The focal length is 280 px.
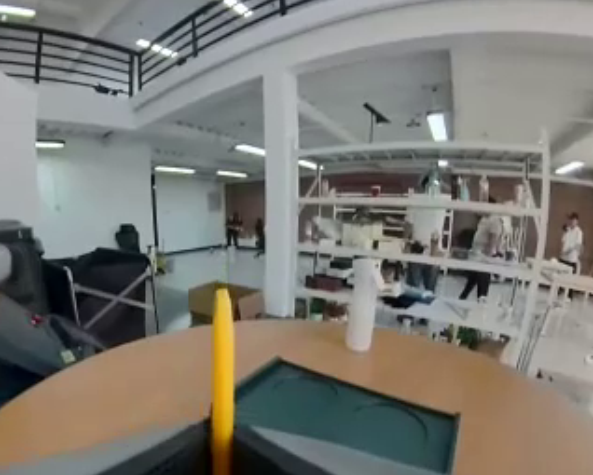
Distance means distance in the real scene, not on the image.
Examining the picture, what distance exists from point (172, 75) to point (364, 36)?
2.106 meters

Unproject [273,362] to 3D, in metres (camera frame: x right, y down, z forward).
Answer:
(-0.027, 0.170, 0.363)

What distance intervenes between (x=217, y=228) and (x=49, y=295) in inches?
211.09

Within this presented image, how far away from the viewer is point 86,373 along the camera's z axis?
0.385 metres

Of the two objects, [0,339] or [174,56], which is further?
[174,56]

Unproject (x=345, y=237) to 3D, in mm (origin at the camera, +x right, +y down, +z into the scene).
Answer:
(430, -3, 2526)

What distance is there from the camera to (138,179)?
4703 millimetres

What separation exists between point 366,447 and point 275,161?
2.483m

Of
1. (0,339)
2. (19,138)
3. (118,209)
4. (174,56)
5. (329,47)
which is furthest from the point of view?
(118,209)

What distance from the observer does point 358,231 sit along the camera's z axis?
2423 millimetres

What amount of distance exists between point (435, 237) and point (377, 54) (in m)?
1.540

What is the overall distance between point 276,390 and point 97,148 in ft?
17.240

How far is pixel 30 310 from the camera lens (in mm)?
852

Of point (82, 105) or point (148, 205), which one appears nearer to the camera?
point (82, 105)

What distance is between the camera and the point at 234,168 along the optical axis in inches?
225.38

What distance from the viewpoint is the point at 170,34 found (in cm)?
310.6

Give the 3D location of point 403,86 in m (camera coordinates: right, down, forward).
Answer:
(1.304, -1.770, 3.264)

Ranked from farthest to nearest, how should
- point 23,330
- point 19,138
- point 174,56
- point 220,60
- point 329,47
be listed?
1. point 174,56
2. point 220,60
3. point 329,47
4. point 19,138
5. point 23,330

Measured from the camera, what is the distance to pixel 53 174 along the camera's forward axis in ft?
11.091

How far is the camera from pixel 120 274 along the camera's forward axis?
126.2cm

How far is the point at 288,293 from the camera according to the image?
2.665 m

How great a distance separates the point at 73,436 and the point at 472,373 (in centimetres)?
72.4

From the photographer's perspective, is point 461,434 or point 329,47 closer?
point 461,434
